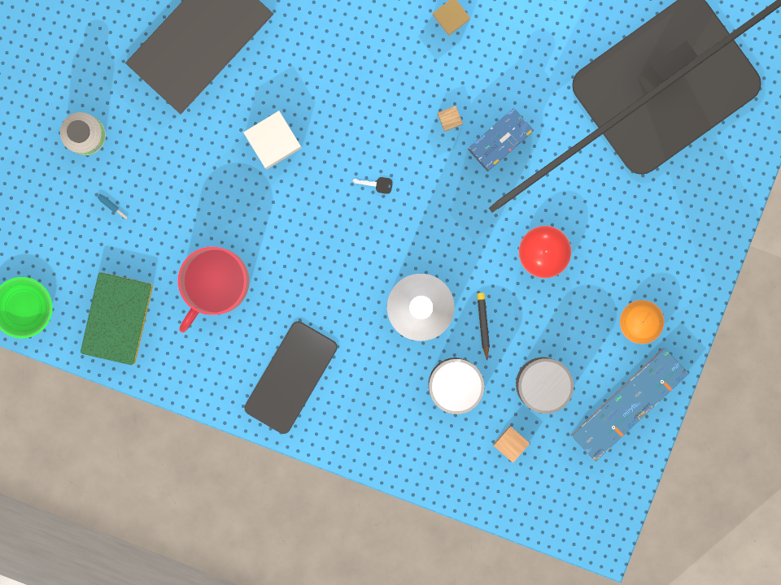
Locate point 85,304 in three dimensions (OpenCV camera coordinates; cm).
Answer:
(-41.6, 1.6, 489.8)

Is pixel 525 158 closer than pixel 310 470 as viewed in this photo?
Yes

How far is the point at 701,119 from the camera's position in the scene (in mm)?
4888

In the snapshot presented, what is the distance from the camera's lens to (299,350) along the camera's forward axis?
4.89 meters

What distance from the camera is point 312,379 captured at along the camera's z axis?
489.0 cm

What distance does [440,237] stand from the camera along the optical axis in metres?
4.90

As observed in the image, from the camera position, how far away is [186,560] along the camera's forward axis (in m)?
5.81

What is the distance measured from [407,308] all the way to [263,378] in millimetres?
351

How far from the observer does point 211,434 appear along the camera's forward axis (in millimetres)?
5810

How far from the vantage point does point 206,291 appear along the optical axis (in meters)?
4.89

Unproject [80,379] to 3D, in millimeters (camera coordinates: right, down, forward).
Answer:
(-502, 142, 5810)

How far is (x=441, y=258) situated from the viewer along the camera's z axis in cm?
489.8

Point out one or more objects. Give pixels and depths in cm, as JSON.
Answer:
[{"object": "block", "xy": [272, 140], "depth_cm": 484.1}, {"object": "bowl", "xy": [23, 307], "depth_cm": 489.4}]

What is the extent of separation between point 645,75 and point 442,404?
20.27 inches

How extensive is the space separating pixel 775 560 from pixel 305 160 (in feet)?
4.35

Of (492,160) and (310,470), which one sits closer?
(492,160)

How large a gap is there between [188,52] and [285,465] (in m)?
1.12
